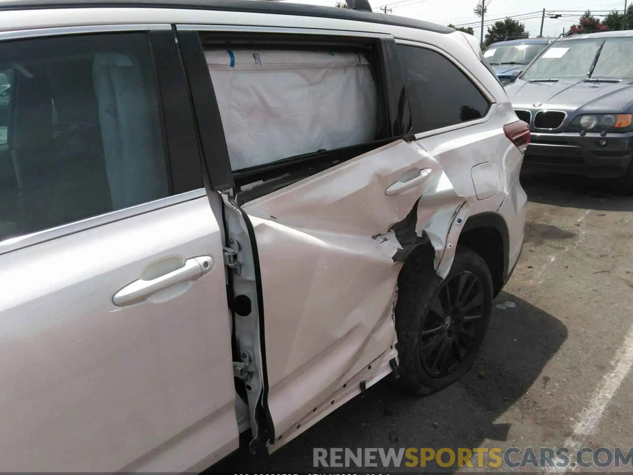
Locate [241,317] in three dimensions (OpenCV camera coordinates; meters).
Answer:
(-0.26, 0.27, 1.79)

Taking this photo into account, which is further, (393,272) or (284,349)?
(393,272)

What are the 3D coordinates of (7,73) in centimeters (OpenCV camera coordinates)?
(-85, -45, 143)

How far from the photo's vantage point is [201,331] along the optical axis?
5.34 ft

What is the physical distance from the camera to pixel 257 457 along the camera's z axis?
249 cm

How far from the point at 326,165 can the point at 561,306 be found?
8.44ft

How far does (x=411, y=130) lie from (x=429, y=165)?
0.21 metres

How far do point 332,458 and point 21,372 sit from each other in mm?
1633

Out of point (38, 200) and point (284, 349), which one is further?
point (284, 349)

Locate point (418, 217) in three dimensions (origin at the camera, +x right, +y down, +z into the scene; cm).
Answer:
(48, -9, 245)

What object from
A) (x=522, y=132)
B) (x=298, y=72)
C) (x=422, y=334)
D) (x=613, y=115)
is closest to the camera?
(x=298, y=72)

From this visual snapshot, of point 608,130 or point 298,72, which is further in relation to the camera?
point 608,130

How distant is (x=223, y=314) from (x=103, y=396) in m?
0.42

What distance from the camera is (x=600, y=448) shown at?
2.50 m

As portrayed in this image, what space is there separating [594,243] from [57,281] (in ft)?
15.9

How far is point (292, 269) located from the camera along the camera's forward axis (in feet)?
6.05

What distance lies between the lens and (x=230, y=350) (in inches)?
68.3

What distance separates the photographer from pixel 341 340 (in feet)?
7.15

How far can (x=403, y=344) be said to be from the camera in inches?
101

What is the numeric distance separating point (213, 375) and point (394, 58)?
1683 mm

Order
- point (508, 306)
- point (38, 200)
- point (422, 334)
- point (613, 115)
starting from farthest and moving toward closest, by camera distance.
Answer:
point (613, 115) → point (508, 306) → point (422, 334) → point (38, 200)

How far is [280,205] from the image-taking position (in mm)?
1888

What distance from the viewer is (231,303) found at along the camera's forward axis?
5.73ft
